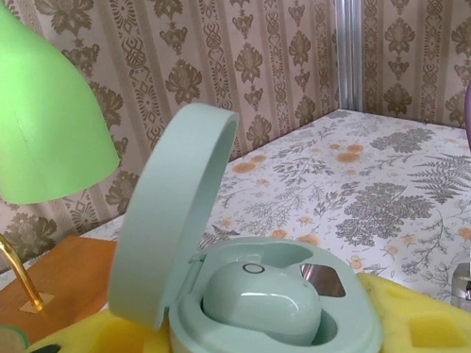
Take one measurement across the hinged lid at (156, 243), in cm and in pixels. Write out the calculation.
Physical span: about 3.8 cm
Endpoints: (129, 319), (207, 105)
Span in pixels = sqrt((207 - 129)^2 + (319 - 105)^2) = 228 px
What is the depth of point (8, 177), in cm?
23.2
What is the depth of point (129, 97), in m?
0.54
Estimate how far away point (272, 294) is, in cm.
6.2
